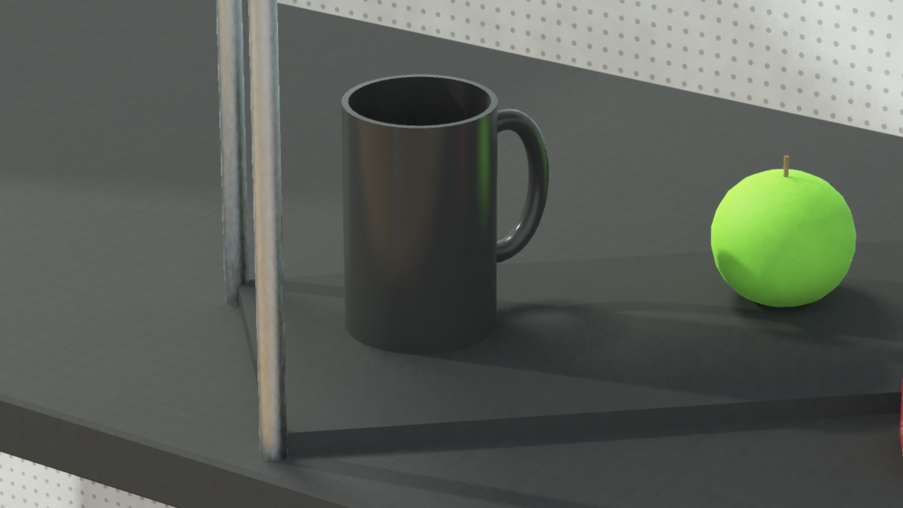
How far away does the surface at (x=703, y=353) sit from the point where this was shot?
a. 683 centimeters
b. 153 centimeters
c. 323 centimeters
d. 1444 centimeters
b.
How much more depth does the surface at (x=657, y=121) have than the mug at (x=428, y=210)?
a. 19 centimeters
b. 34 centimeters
b.
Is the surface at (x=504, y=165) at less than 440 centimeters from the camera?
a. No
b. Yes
b.
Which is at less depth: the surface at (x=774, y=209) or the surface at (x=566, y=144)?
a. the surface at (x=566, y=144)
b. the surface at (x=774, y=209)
b.
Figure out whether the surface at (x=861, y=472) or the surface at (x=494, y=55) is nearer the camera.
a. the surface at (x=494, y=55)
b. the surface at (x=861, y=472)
b.
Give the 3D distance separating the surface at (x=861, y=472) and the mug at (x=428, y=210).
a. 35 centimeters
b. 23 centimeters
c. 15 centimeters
b.
